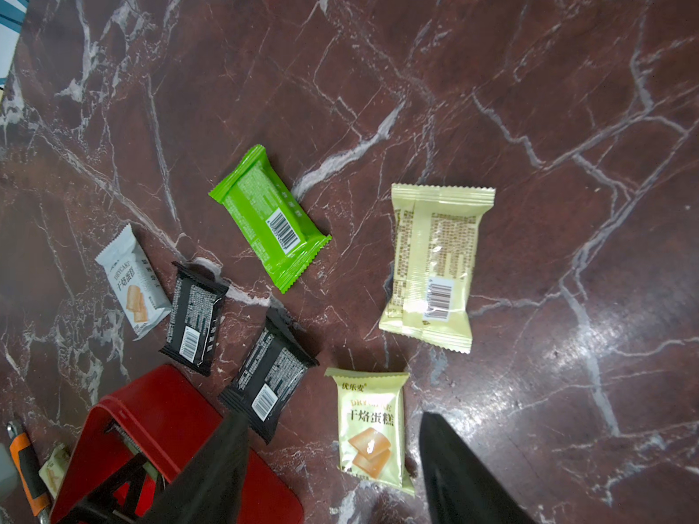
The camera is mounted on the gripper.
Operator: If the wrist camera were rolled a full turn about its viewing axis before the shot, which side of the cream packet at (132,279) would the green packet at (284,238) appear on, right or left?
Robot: right
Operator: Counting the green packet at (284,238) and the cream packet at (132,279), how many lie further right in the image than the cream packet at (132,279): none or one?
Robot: one
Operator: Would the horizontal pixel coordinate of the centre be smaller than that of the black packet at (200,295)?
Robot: no
